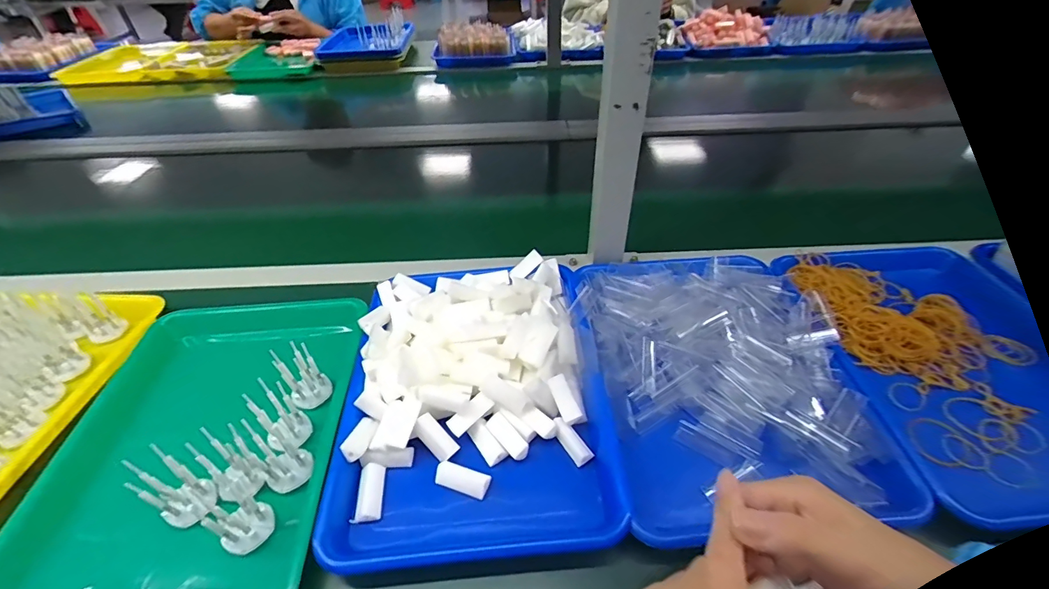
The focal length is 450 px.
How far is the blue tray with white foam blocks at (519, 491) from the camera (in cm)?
45.1
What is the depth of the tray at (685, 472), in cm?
46.2
